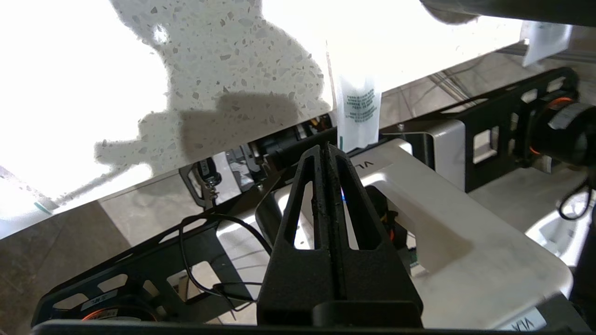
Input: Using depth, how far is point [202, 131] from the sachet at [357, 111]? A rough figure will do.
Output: 94 millimeters
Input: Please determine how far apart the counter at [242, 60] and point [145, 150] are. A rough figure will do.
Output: 76 millimeters
